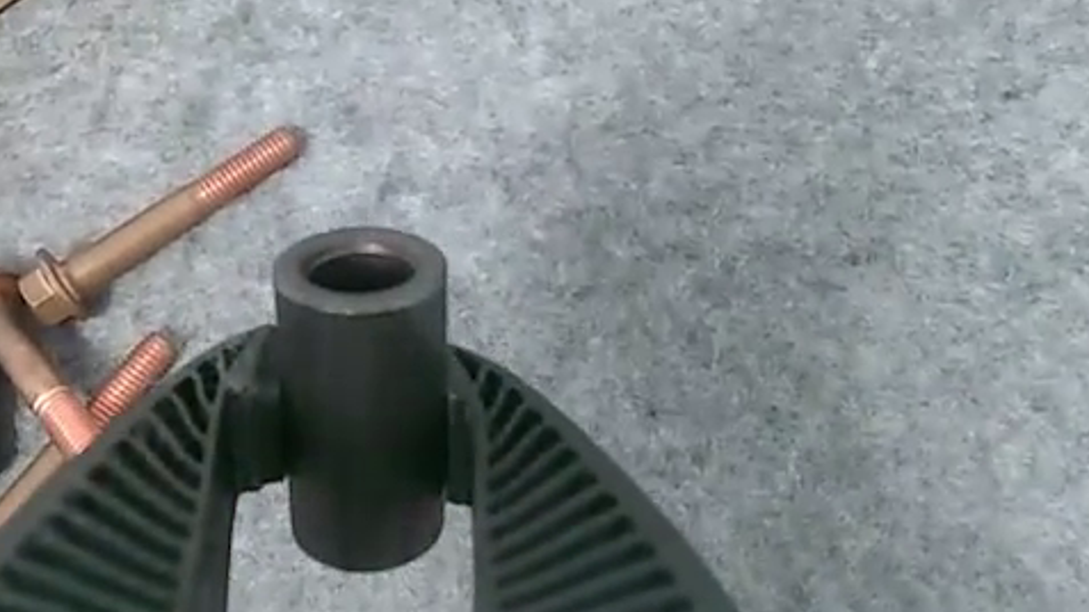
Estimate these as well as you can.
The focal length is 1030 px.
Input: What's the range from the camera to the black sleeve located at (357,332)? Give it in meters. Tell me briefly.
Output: Along the camera's viewing axis, the black sleeve located at (357,332) is 0.112 m out.
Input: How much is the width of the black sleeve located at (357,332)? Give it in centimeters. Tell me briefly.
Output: Width-wise, the black sleeve located at (357,332) comes in at 1.9 cm.
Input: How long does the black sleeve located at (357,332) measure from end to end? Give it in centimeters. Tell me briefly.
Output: The estimated length of the black sleeve located at (357,332) is 4.2 cm.
